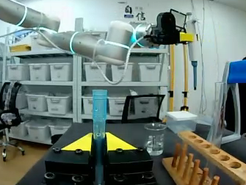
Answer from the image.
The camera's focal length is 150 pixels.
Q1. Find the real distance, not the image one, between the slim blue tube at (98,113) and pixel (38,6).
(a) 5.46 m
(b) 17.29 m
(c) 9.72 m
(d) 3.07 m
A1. d

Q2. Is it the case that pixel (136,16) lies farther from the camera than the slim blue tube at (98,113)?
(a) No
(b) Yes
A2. b

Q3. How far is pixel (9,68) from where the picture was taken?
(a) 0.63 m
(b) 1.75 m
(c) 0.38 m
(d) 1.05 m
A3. b

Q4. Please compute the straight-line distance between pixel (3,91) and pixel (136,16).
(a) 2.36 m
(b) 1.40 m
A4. a

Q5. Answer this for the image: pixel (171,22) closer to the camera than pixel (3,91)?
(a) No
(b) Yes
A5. b

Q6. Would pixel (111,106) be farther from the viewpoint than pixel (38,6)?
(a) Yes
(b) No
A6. b

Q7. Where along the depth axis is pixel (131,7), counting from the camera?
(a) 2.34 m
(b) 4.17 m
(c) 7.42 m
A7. a

